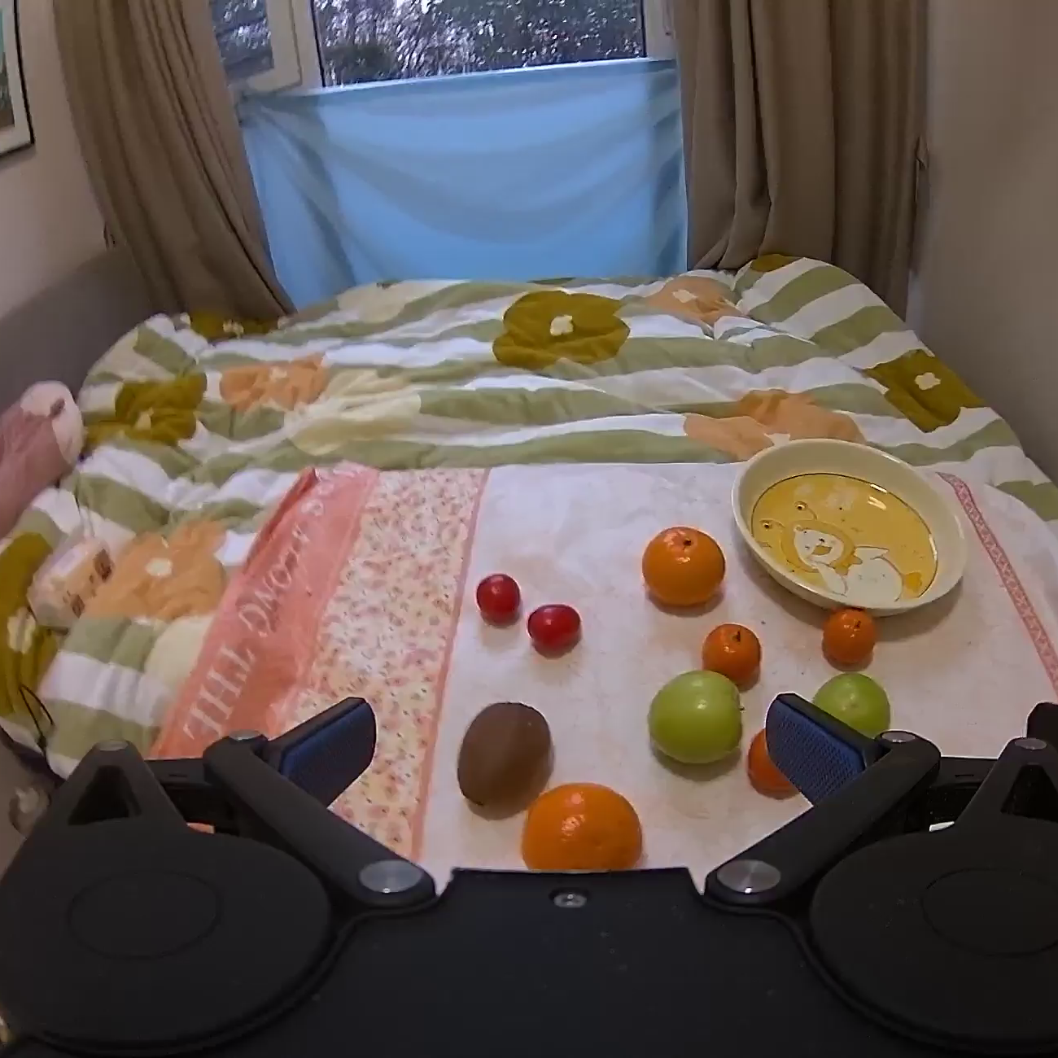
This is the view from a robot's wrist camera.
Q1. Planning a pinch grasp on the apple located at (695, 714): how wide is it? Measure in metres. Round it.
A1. 0.05

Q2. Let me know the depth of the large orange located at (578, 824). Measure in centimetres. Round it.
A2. 27

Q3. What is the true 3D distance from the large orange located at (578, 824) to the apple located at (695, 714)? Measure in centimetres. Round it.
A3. 9

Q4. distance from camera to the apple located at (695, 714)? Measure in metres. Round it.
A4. 0.32

